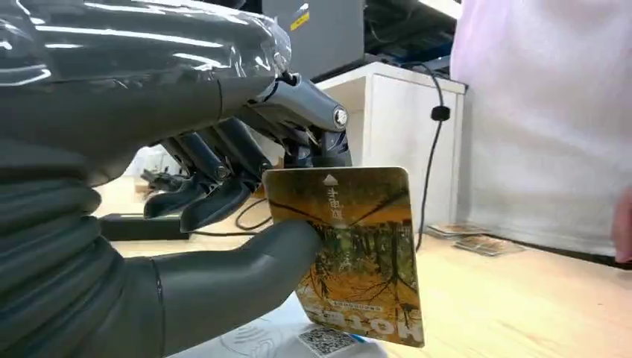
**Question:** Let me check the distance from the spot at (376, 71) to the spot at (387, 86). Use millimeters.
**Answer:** 27 mm

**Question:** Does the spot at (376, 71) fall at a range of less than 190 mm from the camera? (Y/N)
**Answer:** N

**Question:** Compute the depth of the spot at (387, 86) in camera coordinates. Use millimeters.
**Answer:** 473 mm

